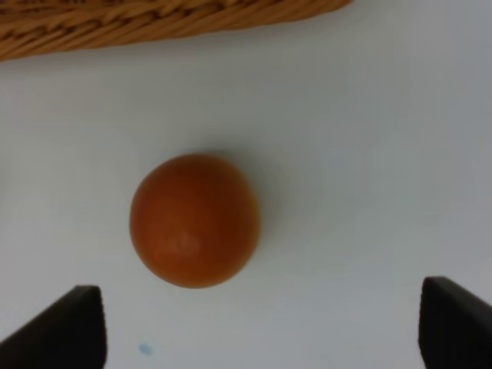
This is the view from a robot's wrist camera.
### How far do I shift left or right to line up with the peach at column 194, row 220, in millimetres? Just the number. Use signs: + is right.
-27

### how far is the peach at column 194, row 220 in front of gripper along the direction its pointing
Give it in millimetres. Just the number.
89

